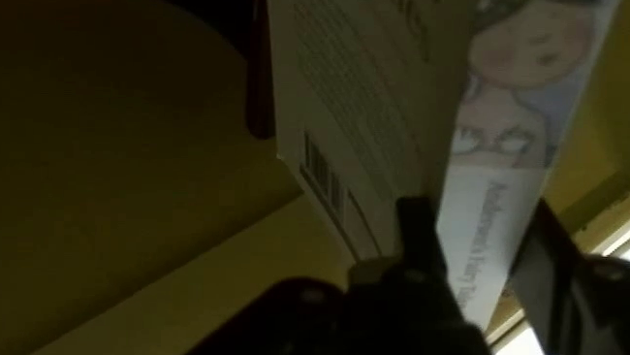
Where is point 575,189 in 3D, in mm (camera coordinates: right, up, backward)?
(198, -9, -533)

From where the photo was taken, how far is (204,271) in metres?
0.471

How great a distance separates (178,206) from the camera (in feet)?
1.681

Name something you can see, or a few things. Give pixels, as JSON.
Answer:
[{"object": "fairy-tale book", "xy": [431, 55]}]

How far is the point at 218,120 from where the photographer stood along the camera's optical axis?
0.561 metres

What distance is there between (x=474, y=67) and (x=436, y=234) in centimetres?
3.8

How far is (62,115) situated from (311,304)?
48.6cm

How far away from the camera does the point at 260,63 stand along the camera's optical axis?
42.3 cm

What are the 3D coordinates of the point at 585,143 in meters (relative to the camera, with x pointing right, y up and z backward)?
(0.217, 0.028, -0.558)

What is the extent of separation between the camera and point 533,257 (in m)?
0.150

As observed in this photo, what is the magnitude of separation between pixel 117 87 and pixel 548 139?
0.489m

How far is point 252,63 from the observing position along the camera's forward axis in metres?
0.430

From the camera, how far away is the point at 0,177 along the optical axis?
520 mm

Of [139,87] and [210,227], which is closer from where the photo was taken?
[210,227]

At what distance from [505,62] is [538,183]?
0.033 m

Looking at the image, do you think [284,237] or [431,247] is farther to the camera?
[284,237]

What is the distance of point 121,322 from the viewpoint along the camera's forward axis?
449 mm

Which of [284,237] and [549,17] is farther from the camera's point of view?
[284,237]
